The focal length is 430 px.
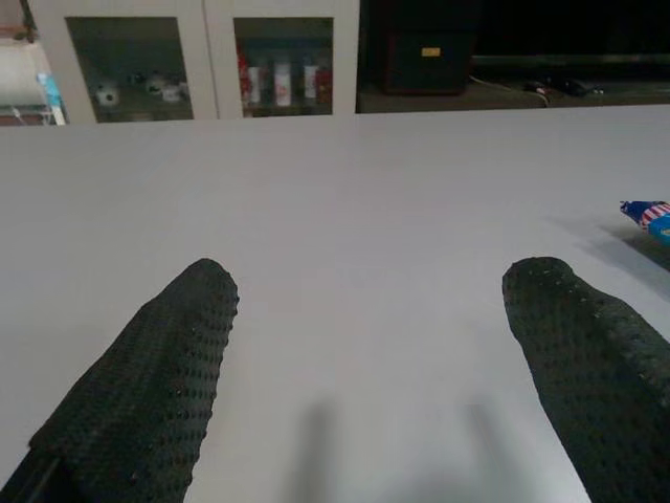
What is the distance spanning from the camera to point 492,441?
0.20 metres

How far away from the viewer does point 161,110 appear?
104.0cm

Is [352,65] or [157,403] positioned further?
[352,65]

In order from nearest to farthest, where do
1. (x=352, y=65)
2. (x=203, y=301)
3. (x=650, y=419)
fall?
(x=650, y=419) → (x=203, y=301) → (x=352, y=65)

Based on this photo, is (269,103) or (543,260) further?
(269,103)

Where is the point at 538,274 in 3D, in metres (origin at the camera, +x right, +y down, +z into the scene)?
(0.043, 0.005, 0.091)

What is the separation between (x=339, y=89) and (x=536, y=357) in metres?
1.03

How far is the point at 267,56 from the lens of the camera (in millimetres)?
1031

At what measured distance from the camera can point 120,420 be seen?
5.7 cm

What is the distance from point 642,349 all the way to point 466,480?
14.9 cm

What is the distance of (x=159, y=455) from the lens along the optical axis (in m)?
0.06

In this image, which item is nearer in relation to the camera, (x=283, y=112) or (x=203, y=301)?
(x=203, y=301)

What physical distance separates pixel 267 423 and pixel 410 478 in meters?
0.07

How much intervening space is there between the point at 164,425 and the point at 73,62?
107.2 cm

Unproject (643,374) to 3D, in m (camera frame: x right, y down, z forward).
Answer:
(0.043, 0.017, 0.060)

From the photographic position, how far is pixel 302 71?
1072 mm

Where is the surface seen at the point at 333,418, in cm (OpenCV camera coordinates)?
(-0.3, 8.2, 21.0)

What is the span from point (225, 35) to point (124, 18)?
0.683 feet

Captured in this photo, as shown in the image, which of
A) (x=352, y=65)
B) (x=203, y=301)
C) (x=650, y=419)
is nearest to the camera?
(x=650, y=419)

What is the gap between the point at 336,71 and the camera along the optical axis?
1.01 metres

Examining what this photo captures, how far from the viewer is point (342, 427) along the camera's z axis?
0.21m

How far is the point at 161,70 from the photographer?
39.66 inches

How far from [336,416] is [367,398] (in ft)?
0.06
